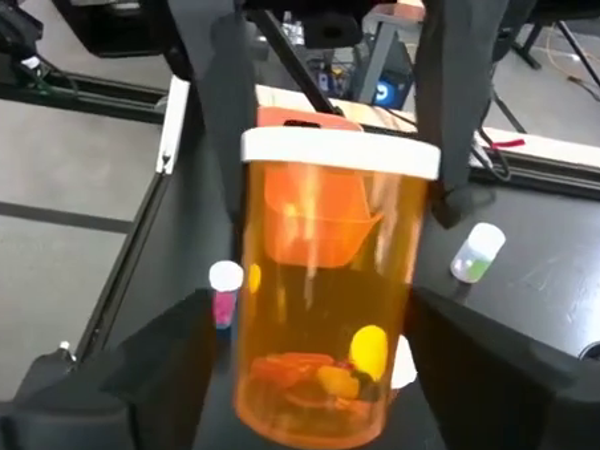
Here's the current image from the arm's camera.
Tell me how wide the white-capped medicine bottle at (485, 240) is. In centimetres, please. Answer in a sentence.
Width-wise, the white-capped medicine bottle at (485, 240) comes in at 3.3 cm.
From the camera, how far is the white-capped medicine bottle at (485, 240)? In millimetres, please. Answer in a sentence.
Seen from the camera, the white-capped medicine bottle at (485, 240) lies at a depth of 438 mm.
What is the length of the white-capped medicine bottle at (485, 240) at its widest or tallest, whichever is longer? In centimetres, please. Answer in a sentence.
Measured end to end, the white-capped medicine bottle at (485, 240) is approximately 6.7 cm.
